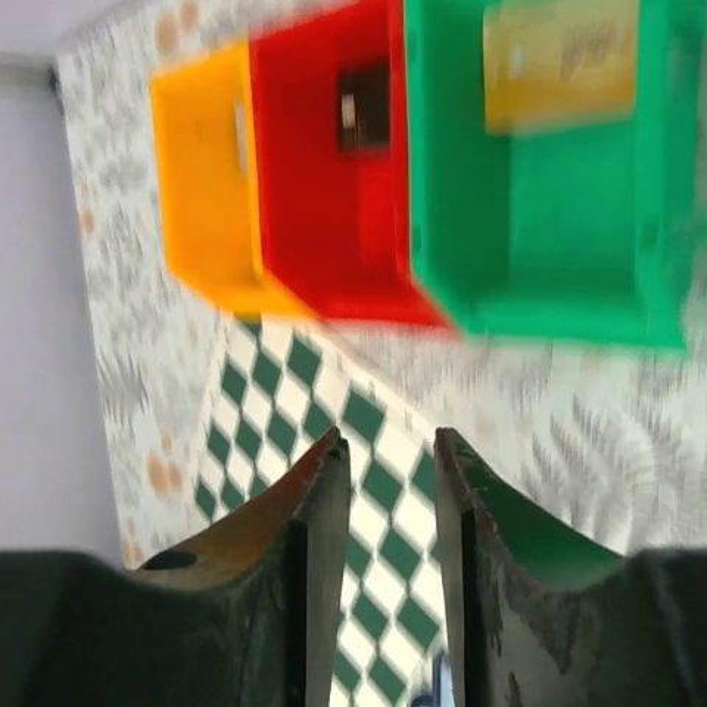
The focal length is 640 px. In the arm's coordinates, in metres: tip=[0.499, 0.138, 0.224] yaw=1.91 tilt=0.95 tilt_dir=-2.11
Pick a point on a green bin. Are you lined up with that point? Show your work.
Green bin: pixel (560, 221)
Spot straight below the gripper: (663, 342)
Offset right in the image ≈ -0.070 m
Offset up in the image ≈ 0.053 m
Image right, in the arm's axes = (cos(yaw), sin(yaw)) = (cos(1.91), sin(1.91)) = (-0.333, 0.943)
Image up, in the arm's axes = (-sin(yaw), cos(yaw)) = (-0.943, -0.333)
Move = offset right · image right + offset up · image up = -0.070 · (-0.333, 0.943) + 0.053 · (-0.943, -0.333) = (-0.027, -0.084) m
Target = tip + move = (0.499, 0.138) + (-0.027, -0.084) = (0.472, 0.054) m
Length of the move = √((-0.027)² + (-0.084)²) = 0.088 m
Lined up (within 0.02 m)? 0.088 ≥ 0.02, so no
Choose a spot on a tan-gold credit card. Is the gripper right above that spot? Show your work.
Tan-gold credit card: pixel (560, 44)
Spot straight below the gripper: (663, 342)
Offset right in the image ≈ -0.059 m
Offset up in the image ≈ 0.134 m
Image right, in the arm's axes = (cos(yaw), sin(yaw)) = (cos(1.91), sin(1.91)) = (-0.333, 0.943)
Image up, in the arm's axes = (-sin(yaw), cos(yaw)) = (-0.943, -0.333)
Move = offset right · image right + offset up · image up = -0.059 · (-0.333, 0.943) + 0.134 · (-0.943, -0.333) = (-0.107, -0.100) m
Target = tip + move = (0.499, 0.138) + (-0.107, -0.100) = (0.392, 0.038) m
Length of the move = √((-0.107)² + (-0.100)²) = 0.146 m
Lined up (within 0.02 m)? 0.146 ≥ 0.02, so no
